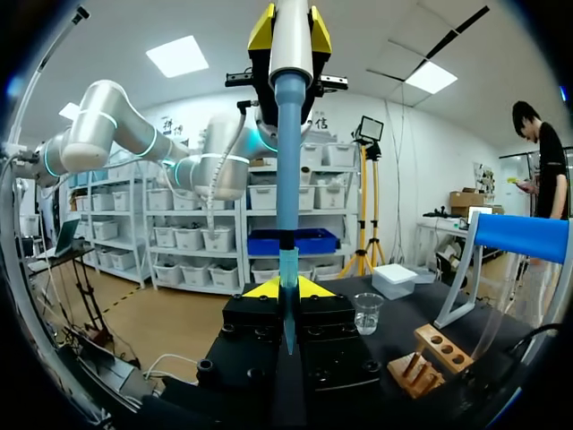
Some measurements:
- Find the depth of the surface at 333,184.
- Roughly 1.68 m
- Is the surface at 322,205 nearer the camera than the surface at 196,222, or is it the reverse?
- The surface at 322,205
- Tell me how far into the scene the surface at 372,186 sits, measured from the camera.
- Roughly 2.30 m
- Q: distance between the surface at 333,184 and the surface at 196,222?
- Roughly 1.66 m
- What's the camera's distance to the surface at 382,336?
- Roughly 0.31 m
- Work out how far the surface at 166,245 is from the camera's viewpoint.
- Roughly 1.81 m
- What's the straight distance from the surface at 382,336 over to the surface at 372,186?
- Roughly 2.25 m
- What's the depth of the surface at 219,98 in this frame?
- Roughly 2.19 m
